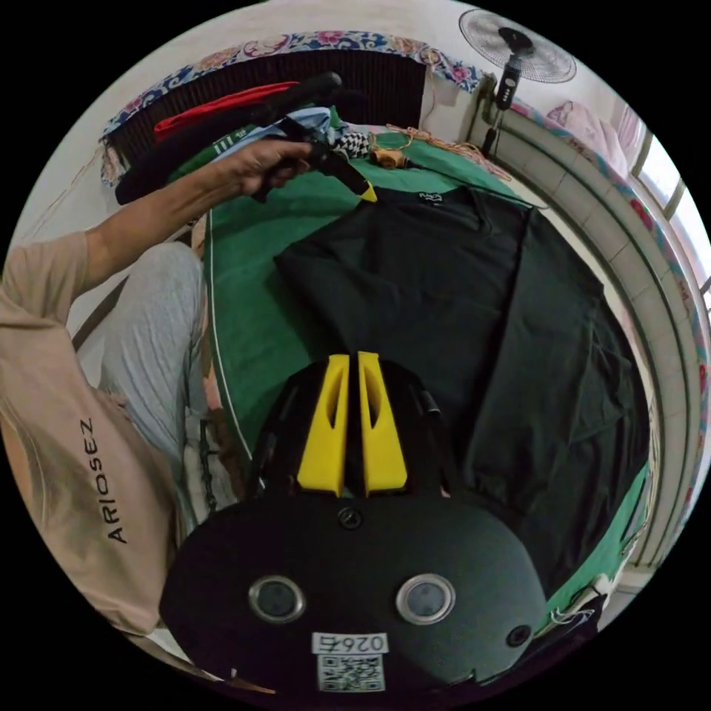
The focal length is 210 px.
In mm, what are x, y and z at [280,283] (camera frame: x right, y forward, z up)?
(-95, 239, 97)

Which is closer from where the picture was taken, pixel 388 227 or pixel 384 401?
pixel 384 401

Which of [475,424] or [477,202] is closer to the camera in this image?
[475,424]

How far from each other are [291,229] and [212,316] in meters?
0.180

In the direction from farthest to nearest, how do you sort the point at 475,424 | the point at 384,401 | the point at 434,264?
the point at 434,264 > the point at 475,424 > the point at 384,401

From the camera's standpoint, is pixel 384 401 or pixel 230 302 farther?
pixel 230 302

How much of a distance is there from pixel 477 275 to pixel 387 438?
0.878ft

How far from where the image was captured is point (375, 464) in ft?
0.210

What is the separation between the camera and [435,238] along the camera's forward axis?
0.261 metres

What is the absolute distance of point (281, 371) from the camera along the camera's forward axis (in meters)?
0.203

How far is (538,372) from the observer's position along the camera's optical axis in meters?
0.198

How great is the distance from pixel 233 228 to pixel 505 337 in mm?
448

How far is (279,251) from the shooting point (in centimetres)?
26.1

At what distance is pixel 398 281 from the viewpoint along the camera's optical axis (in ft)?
0.755

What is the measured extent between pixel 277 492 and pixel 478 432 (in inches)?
7.42

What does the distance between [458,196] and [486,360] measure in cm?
35.8

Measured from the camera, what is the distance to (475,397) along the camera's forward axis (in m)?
0.189

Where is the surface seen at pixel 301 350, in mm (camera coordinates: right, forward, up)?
(-58, 210, 11)

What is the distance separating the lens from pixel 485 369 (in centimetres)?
19.9

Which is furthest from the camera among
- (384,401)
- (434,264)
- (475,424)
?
(434,264)

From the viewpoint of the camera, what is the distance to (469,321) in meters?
0.218

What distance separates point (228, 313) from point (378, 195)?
306 mm

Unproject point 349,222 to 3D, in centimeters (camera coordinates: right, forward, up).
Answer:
(-1.0, 26.8, 20.4)
